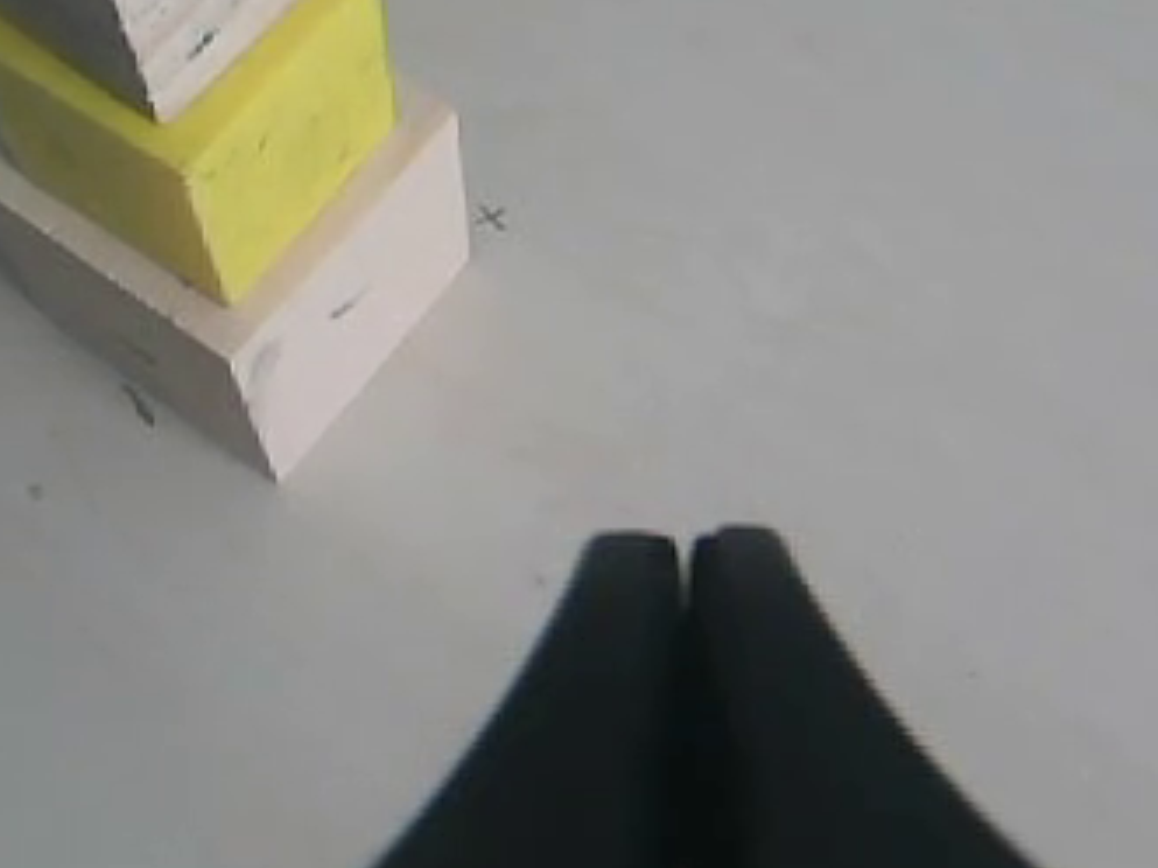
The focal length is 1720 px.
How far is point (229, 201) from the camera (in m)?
0.354
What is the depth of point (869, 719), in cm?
9.0
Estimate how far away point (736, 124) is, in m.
0.512
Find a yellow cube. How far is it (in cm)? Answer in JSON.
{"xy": [215, 187], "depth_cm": 34.7}
